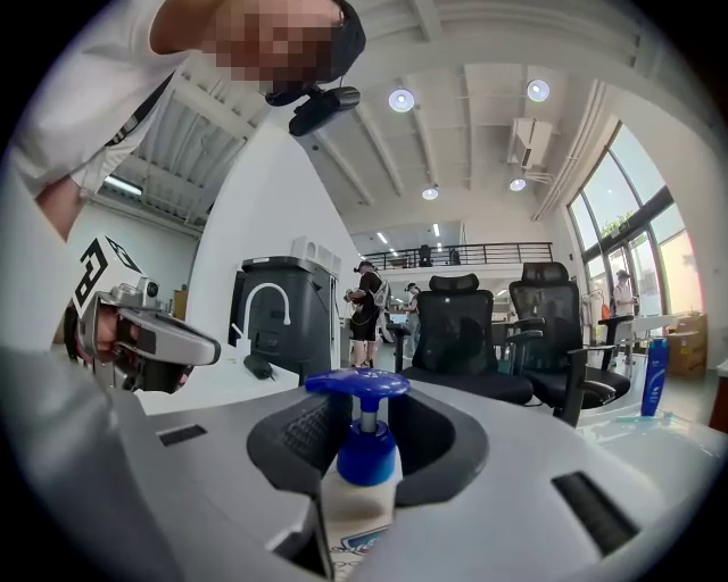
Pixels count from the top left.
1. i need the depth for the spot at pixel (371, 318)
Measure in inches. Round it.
Around 87 in
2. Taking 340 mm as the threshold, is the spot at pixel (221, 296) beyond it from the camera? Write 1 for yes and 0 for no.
1
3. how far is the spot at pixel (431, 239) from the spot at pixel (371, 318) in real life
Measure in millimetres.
Around 5676 mm
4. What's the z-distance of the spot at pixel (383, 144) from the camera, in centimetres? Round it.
Around 426 cm
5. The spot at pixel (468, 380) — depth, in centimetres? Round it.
Around 67 cm
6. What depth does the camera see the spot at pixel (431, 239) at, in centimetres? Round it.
Around 660 cm
